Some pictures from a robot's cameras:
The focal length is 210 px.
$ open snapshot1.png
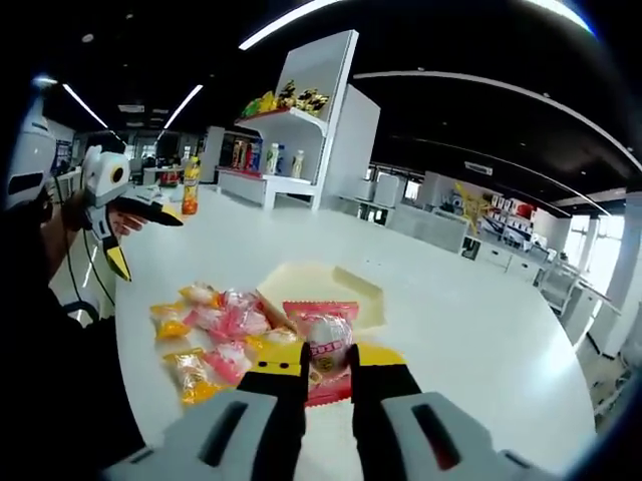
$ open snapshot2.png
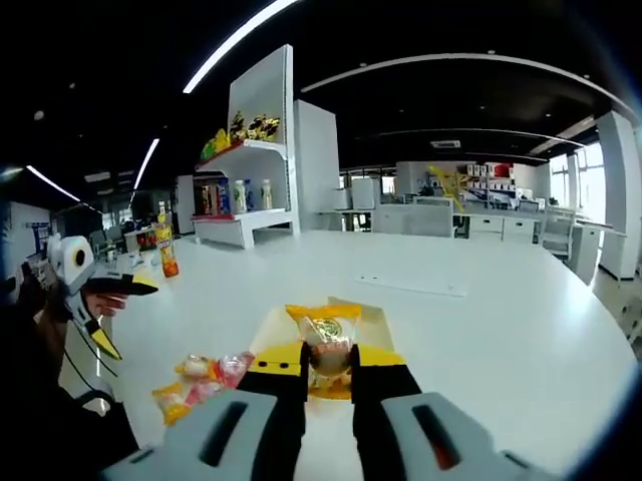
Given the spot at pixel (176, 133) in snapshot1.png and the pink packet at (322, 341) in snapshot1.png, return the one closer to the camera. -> The pink packet at (322, 341) in snapshot1.png is closer.
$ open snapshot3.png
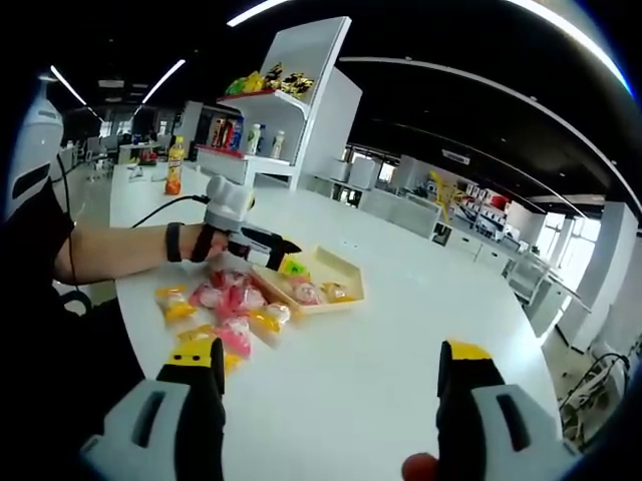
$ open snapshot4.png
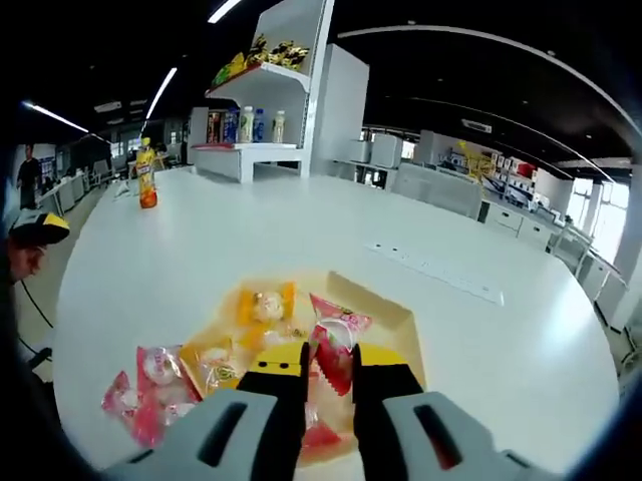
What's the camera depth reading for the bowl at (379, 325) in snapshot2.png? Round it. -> I'd estimate 0.3 metres.
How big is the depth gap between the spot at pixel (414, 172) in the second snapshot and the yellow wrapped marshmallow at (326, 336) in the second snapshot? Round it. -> Just about 5.7 metres.
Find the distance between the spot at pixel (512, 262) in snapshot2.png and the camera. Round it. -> About 0.5 metres from the camera.
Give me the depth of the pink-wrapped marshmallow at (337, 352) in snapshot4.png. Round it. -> It's 0.1 metres away.
